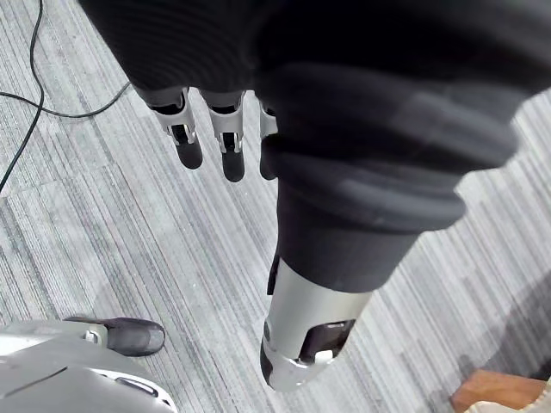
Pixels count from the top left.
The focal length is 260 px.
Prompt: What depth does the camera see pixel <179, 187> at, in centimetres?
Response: Approximately 59.1 cm.

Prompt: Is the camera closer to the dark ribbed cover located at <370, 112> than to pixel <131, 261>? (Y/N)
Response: Y

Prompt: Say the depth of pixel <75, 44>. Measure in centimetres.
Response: Pixel <75, 44> sits about 59.5 cm away.

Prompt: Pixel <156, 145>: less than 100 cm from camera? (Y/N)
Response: Y

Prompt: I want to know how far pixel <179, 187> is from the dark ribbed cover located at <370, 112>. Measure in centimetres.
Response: I get 60.0 cm.

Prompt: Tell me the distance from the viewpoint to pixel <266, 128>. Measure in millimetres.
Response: Maybe 151 mm.

